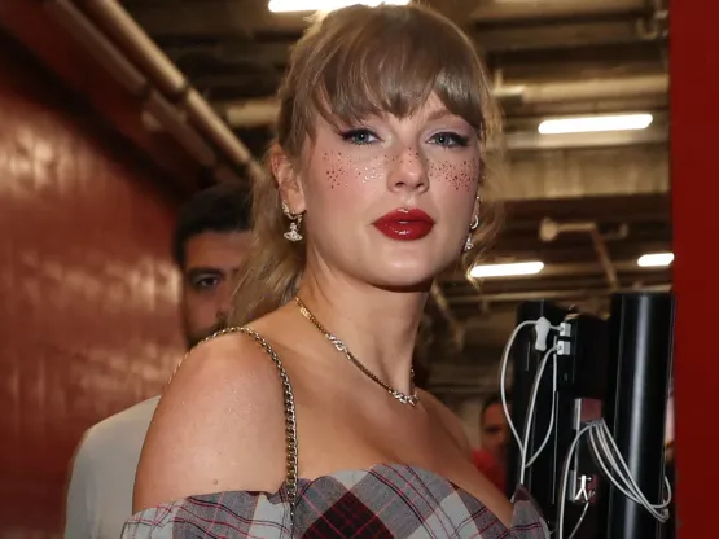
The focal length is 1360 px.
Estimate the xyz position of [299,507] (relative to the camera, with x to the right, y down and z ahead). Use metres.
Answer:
(-0.05, 0.20, 1.14)

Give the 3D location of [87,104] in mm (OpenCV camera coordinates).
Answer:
(-623, -378, 3135)

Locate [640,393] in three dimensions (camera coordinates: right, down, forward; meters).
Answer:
(0.29, 0.13, 1.40)

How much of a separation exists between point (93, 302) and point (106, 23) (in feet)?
2.58

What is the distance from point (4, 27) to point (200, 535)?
213 centimetres

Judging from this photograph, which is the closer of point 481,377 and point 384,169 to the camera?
point 384,169

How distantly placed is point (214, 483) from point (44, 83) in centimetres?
218

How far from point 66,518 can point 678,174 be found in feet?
3.17

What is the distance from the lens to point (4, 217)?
3.07 m

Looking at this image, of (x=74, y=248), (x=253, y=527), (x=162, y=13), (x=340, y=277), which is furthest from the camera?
(x=74, y=248)

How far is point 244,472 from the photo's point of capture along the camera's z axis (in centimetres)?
113

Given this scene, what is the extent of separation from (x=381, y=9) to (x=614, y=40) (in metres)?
1.05

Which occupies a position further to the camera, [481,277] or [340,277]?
[481,277]

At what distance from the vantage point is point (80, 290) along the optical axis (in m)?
3.26

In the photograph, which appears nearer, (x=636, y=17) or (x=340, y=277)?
(x=340, y=277)

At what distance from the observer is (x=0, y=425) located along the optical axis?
3056 millimetres

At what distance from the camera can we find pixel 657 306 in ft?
4.57

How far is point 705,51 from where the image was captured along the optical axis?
1852 millimetres

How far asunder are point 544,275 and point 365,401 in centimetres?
102

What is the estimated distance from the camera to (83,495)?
1.87 m

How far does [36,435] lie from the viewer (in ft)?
10.4

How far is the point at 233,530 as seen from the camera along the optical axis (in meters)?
1.10

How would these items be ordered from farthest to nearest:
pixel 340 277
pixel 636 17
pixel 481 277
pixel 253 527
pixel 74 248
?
pixel 74 248 → pixel 636 17 → pixel 481 277 → pixel 340 277 → pixel 253 527
